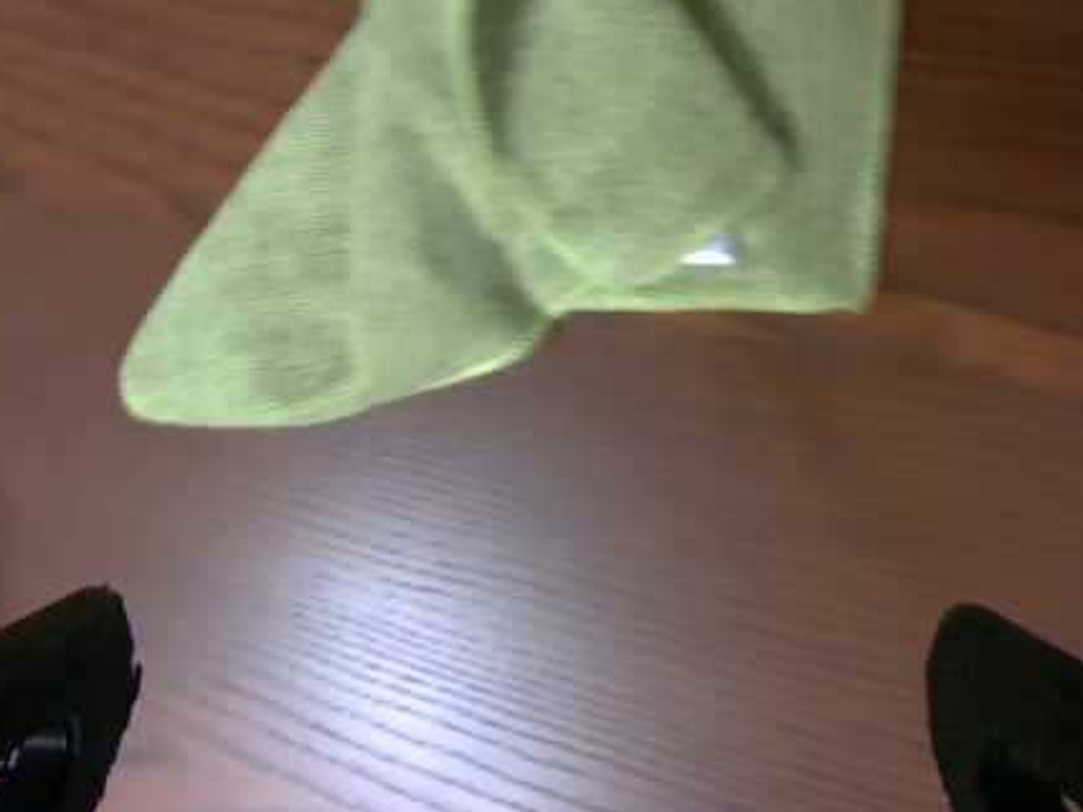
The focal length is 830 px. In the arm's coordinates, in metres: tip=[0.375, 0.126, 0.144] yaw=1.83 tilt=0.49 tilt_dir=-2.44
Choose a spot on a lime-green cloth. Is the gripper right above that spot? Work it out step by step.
Lime-green cloth: at (597, 102)
Going straight down, the gripper lands at: (645, 486)
Gap right in the picture ≈ -0.010 m
Gap up in the picture ≈ 0.106 m
Picture right, in the arm's axes = (cos(yaw), sin(yaw)) = (cos(1.83), sin(1.83)) = (-0.256, 0.967)
Picture up, in the arm's axes = (-sin(yaw), cos(yaw)) = (-0.967, -0.256)
Move = gap right × picture right + gap up × picture up = -0.010 × (-0.256, 0.967) + 0.106 × (-0.967, -0.256) = (-0.100, -0.037) m
New position = tip + move = (0.375, 0.126) + (-0.100, -0.037) = (0.275, 0.089) m
Length of the move = √((-0.100)² + (-0.037)²) = 0.107 m
Lined up (within 0.02 m)? 0.107 ≥ 0.02, so no
